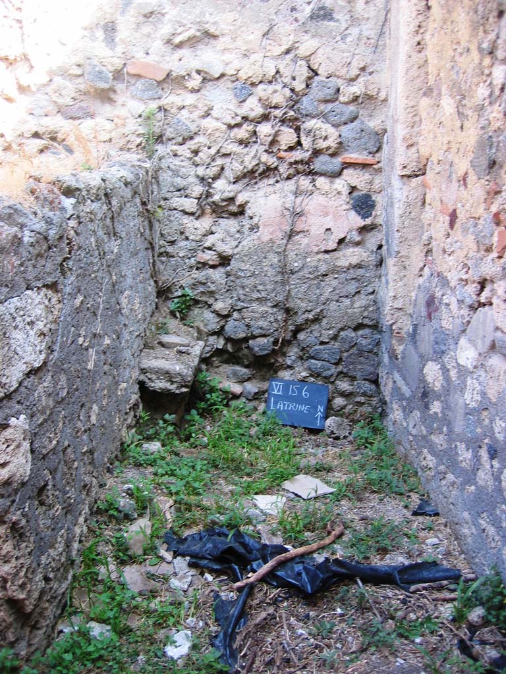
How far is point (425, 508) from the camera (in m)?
2.678
